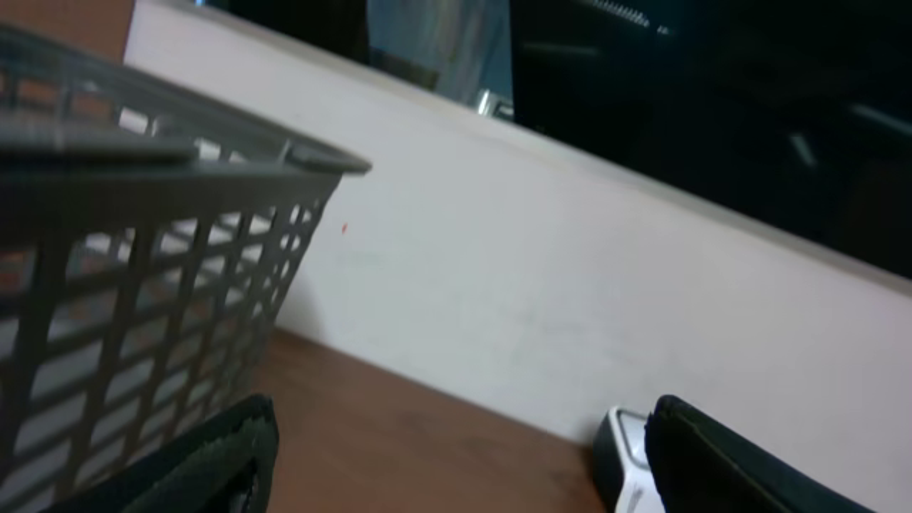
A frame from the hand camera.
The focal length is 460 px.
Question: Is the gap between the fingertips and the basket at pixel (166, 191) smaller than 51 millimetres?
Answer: No.

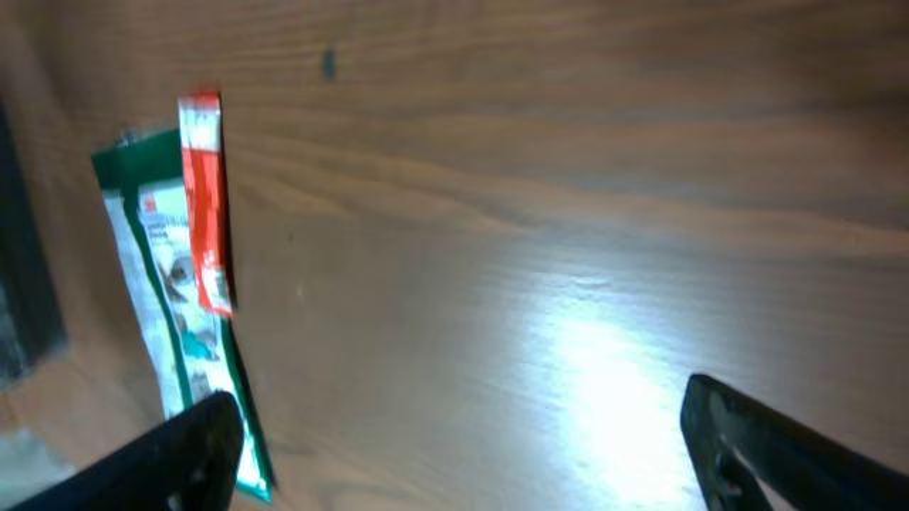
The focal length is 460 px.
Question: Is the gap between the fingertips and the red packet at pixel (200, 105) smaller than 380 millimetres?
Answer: Yes.

